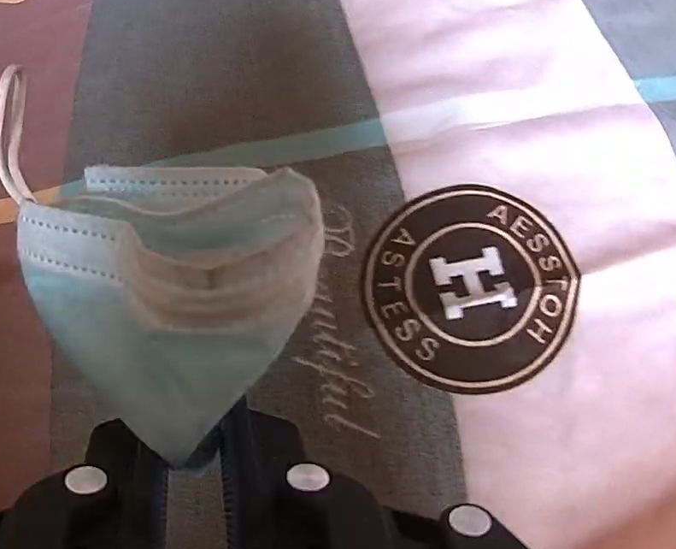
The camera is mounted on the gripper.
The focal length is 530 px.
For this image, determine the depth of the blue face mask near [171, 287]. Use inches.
2.8
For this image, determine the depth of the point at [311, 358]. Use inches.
7.3
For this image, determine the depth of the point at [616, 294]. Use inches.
7.2
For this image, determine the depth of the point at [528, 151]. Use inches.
8.2
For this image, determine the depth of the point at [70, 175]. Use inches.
9.0
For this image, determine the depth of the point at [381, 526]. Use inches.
2.7
